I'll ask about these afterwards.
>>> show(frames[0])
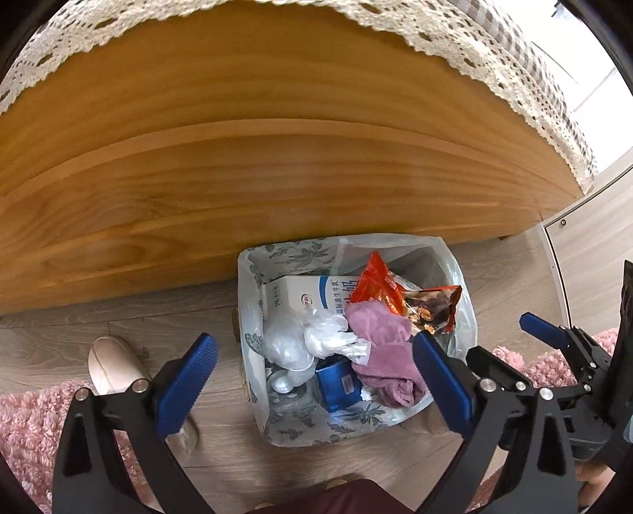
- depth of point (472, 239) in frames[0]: 18.8 inches.
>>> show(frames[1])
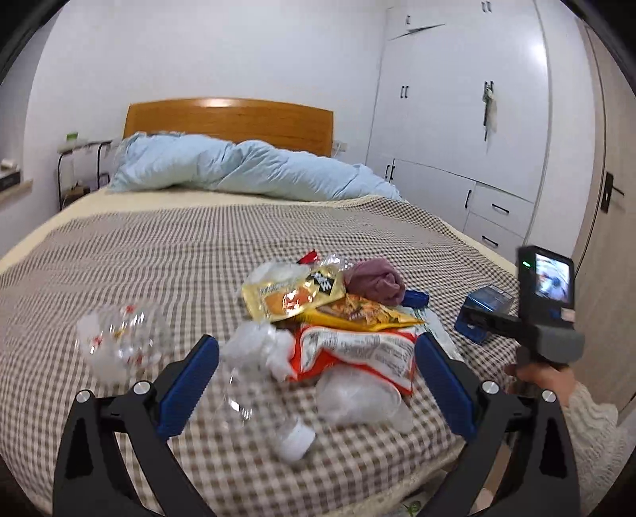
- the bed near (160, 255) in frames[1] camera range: 16.5 inches.
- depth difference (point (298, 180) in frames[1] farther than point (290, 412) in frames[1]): 29.0 inches.
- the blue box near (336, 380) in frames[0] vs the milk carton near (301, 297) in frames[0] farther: The milk carton.
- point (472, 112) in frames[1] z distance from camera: 42.2 inches.
